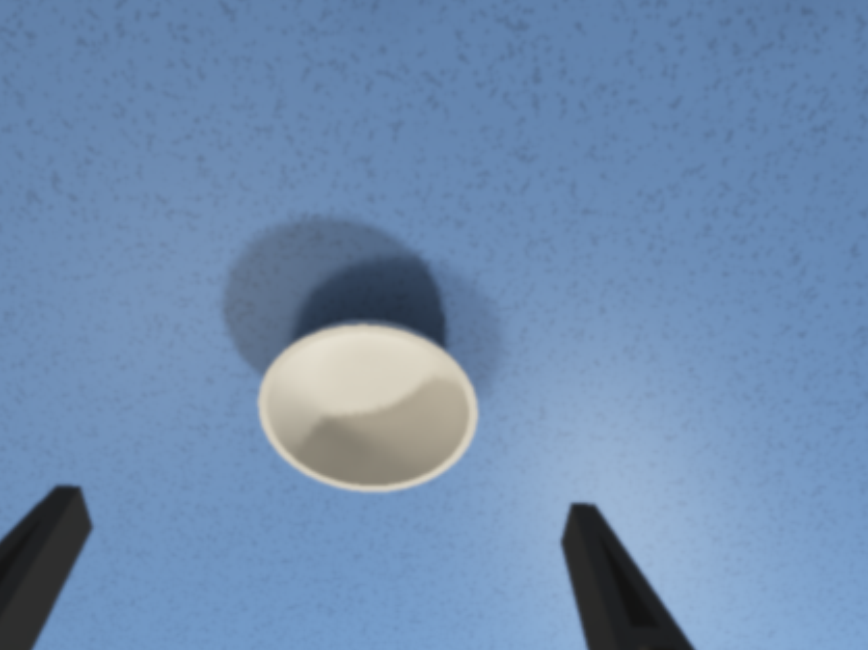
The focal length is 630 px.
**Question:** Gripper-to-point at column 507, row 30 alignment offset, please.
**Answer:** Needs 4.5cm to the right and 7.4cm up to point at the point at column 507, row 30.

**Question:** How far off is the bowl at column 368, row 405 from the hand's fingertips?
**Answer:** 13.4cm, roughly.

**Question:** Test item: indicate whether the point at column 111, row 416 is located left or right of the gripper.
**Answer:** Left, I think.

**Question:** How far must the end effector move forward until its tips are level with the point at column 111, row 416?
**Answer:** 12.4cm.

